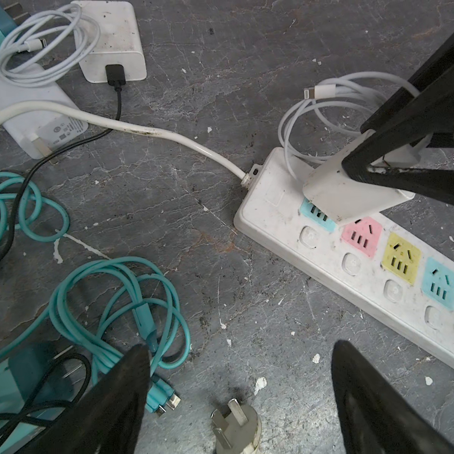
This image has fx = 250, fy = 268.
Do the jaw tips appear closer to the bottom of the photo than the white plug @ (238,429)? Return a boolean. false
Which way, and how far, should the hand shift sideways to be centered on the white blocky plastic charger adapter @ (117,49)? left 11 cm
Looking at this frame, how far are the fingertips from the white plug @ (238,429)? about 11 cm
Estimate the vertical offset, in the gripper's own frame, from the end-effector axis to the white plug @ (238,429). down 11 cm
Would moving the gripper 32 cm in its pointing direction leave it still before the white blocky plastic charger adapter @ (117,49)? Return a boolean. false
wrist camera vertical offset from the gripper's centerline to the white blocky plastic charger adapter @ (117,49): up 11 cm
